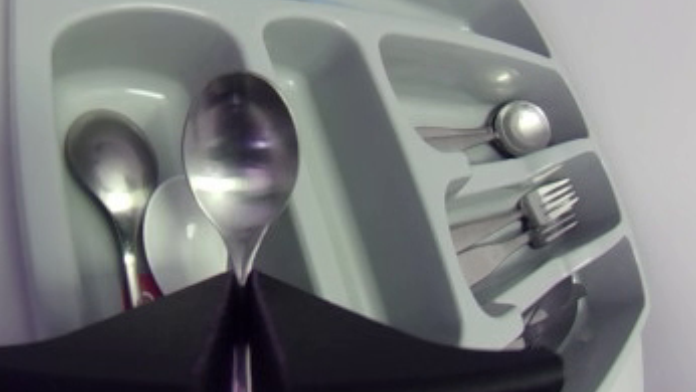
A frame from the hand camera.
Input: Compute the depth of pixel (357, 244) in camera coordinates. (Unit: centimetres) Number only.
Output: 16.7
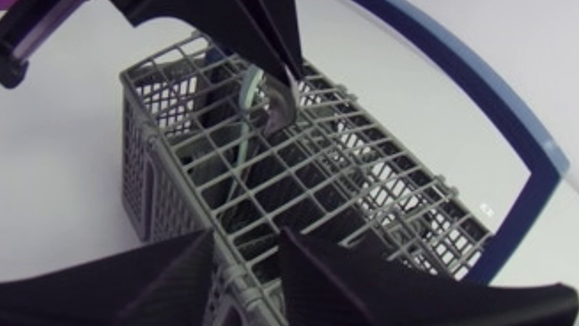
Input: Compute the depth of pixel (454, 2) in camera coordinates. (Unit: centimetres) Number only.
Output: 67.5
